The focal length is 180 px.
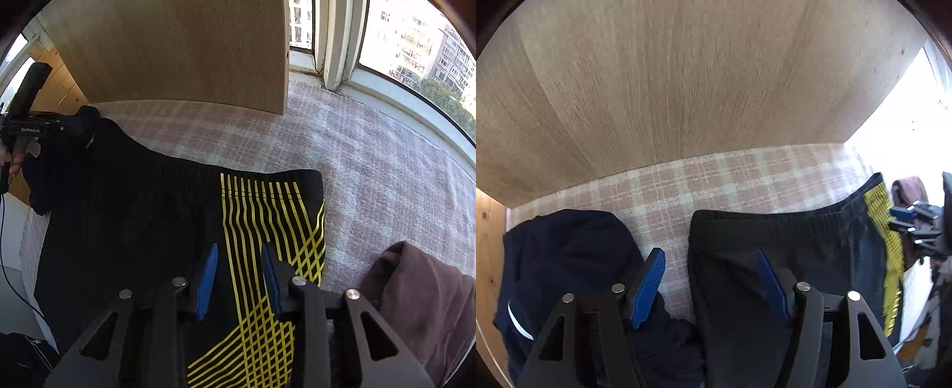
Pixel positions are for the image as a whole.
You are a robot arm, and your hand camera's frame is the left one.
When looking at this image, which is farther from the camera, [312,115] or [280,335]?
[312,115]

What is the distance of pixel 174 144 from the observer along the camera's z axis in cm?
21.0

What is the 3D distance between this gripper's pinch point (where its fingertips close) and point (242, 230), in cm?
2.7

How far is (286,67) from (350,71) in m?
0.125

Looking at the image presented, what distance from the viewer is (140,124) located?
0.242 m

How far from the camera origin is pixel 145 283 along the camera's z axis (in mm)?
153

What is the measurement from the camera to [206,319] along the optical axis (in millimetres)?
133

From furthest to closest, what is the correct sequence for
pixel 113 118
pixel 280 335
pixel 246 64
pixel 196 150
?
pixel 113 118 > pixel 196 150 > pixel 246 64 > pixel 280 335

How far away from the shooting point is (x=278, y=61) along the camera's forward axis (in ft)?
0.442

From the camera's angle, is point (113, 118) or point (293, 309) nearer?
point (293, 309)

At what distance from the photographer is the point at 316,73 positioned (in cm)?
20.1

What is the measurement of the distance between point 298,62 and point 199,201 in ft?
0.798

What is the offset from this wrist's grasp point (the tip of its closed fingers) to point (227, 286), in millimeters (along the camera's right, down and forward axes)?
(-10, 35, 11)

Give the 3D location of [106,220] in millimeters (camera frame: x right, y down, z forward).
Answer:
(-164, 25, 184)

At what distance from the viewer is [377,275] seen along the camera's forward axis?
0.366ft

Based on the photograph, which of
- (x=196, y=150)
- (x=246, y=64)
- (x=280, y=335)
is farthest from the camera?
(x=196, y=150)

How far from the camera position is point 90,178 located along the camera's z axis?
0.210 metres

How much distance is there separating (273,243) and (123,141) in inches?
9.39

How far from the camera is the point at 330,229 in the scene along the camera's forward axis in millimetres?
145

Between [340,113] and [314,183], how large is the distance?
0.113m

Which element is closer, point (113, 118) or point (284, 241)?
point (284, 241)

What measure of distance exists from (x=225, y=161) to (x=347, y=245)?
14.4cm

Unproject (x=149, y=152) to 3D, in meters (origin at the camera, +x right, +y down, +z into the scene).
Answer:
(-0.107, -0.057, 0.197)

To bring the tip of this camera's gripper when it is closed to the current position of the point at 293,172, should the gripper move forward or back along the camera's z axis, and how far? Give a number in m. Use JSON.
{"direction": "forward", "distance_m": 0.027}

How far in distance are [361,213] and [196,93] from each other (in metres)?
0.246

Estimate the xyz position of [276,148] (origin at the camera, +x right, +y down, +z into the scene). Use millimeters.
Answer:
(40, -53, 180)

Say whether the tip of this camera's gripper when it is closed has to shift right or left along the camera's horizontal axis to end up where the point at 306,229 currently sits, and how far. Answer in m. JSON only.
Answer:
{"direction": "right", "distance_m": 0.054}
